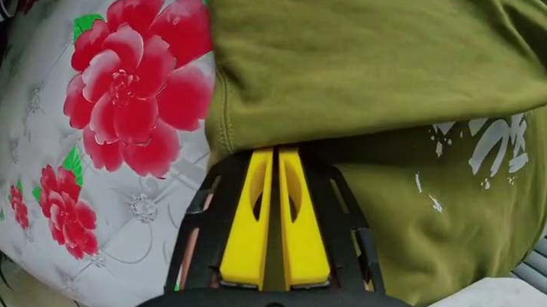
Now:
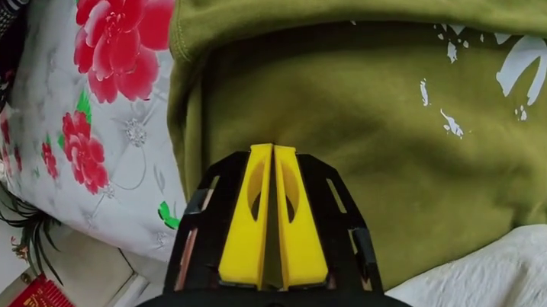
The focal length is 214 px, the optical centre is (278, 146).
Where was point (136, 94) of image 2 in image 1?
[148, 170]
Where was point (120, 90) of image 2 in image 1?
[126, 161]
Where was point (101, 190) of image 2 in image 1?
[88, 257]
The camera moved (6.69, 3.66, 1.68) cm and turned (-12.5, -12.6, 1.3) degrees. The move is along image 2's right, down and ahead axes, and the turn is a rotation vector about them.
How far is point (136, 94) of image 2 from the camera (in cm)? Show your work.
In image 1: (148, 170)
Lens distortion: too large to triangulate
Depth by eye ≈ 19.4 cm
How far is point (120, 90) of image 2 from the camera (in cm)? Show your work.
In image 1: (126, 161)
Lens distortion: too large to triangulate
Depth by eye ≈ 19.7 cm
